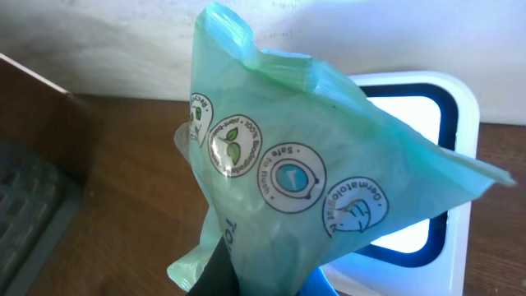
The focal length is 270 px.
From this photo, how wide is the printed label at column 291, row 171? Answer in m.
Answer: Around 0.017m.
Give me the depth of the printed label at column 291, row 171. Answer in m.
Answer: Around 0.066m.
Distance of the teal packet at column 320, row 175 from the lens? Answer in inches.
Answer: Around 2.6in.
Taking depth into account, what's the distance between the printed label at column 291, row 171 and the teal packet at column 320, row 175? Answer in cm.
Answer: Around 0.7cm.
